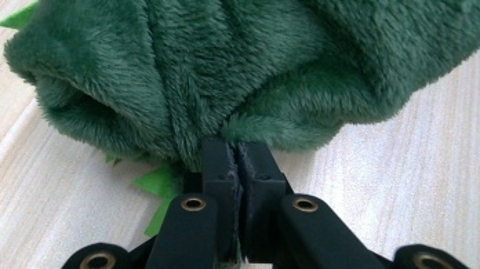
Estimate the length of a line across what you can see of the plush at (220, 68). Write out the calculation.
Physical span ≈ 11.1 cm
Opposite edges: (13, 68), (451, 68)
Span in the image = 451 - 13 = 438 px
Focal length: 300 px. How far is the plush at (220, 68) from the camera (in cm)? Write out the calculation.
Depth = focal length × physical span / span in the image = 300 × 11.1 / 438 = 7.6 cm
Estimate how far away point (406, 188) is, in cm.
13.2
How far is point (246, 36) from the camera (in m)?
0.073
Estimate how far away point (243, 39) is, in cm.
7.3
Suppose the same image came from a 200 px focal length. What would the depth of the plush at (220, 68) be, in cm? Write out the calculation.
Depth = focal length × physical span / span in the image = 200 × 11.1 / 438 = 5.1 cm
